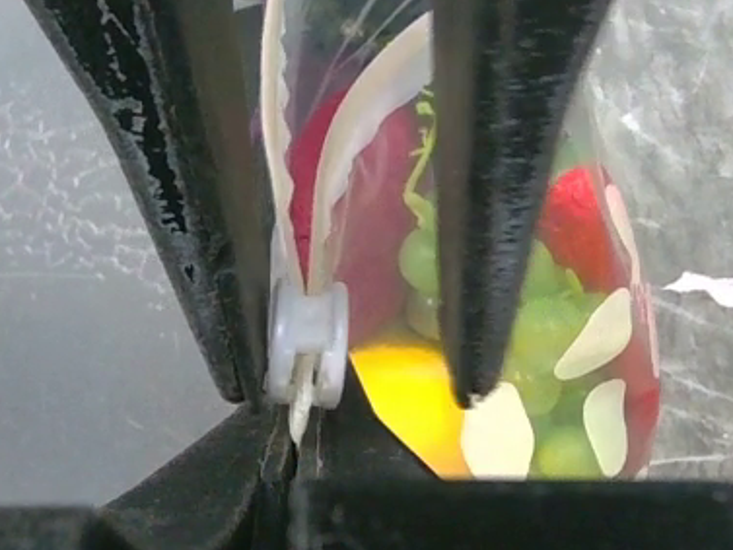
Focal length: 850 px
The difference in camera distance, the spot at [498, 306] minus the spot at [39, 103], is -47 cm.
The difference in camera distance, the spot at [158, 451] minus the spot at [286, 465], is 40 cm.
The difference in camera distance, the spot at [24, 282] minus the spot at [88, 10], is 48 cm.
